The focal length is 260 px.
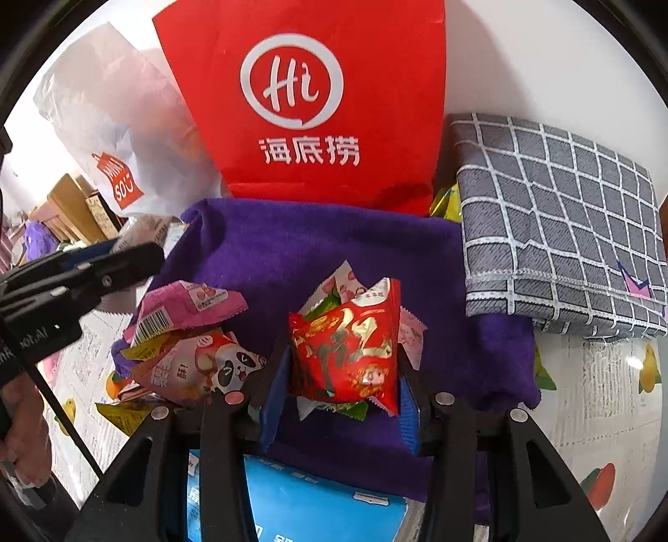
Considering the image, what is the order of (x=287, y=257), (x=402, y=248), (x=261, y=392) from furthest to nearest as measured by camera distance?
(x=287, y=257) → (x=402, y=248) → (x=261, y=392)

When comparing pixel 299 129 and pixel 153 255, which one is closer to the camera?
pixel 153 255

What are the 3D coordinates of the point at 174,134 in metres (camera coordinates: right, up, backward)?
(-0.186, 0.169, -0.210)

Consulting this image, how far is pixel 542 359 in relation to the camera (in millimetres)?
159

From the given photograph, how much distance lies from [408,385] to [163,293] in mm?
181

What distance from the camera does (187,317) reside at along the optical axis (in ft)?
0.53

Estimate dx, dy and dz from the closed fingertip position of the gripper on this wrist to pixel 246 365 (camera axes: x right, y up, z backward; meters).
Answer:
(-0.057, -0.013, -0.012)

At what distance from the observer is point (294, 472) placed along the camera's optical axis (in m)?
0.11

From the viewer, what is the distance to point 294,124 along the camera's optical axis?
0.18 meters

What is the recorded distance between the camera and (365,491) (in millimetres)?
102

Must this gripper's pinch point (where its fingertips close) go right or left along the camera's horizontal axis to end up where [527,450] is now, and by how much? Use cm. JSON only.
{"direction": "right", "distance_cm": 5.5}

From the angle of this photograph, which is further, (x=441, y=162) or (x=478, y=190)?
(x=441, y=162)

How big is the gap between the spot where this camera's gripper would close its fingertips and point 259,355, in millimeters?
98

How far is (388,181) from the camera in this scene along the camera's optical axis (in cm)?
20.7

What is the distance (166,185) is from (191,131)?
0.07 m

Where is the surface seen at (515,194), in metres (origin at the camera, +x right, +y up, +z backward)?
(0.156, 0.079, -0.179)

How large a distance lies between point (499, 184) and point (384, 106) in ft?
0.39

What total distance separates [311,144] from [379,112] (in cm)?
6.5

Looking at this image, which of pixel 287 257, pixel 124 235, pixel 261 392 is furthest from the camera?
pixel 287 257

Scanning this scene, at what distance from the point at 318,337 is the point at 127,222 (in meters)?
0.48

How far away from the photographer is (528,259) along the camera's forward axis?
0.495 ft

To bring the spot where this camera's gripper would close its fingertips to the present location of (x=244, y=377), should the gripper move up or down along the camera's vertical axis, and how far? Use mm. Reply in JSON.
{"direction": "down", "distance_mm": 19}

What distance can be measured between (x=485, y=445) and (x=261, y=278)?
0.22 meters

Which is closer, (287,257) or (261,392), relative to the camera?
(261,392)

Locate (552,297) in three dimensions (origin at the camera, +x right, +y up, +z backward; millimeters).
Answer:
(154, -10, -138)

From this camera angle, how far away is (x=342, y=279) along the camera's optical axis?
18.3cm

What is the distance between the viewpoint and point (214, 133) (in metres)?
0.20
